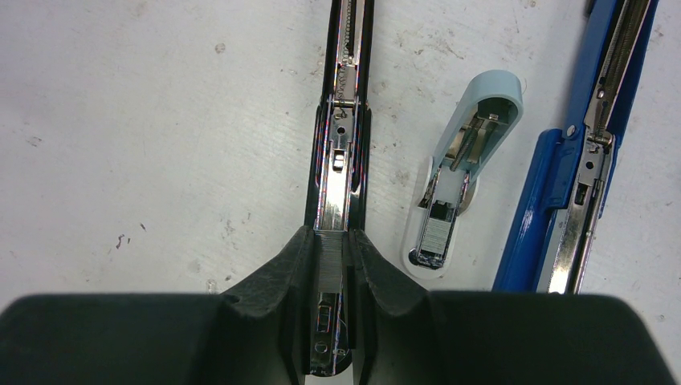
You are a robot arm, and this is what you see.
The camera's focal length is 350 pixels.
Between the black stapler seen at [344, 137] and the staple strip seen at [329, 255], the one closer to the camera is the staple strip.
Relative to the camera, the surface at [63, 298] sits at a depth of 33 mm.
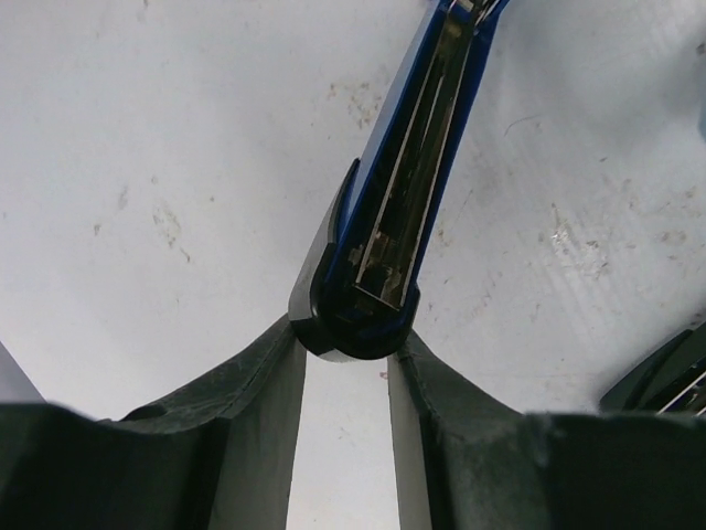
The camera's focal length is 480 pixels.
Between the surface at [188, 236] and the surface at [403, 152], the one closer to the camera is the surface at [403, 152].
Relative to the camera, the blue stapler seen at [417, 142] sits at a depth of 131 mm.
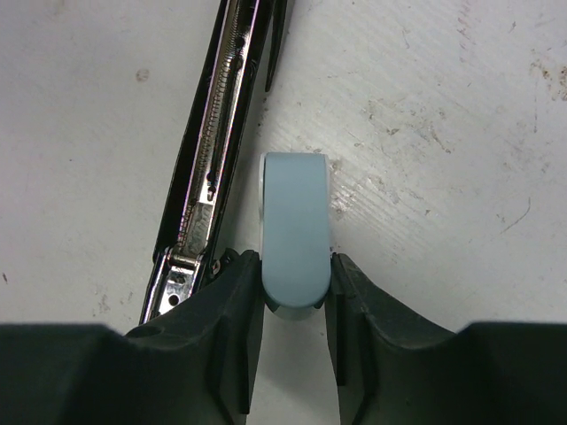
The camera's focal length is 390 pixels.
Between the open stapler seen at [214, 133] and the surface at [249, 305], the one closer to the camera is the surface at [249, 305].
Relative to the camera, the surface at [77, 57] sits at a depth of 192 mm.
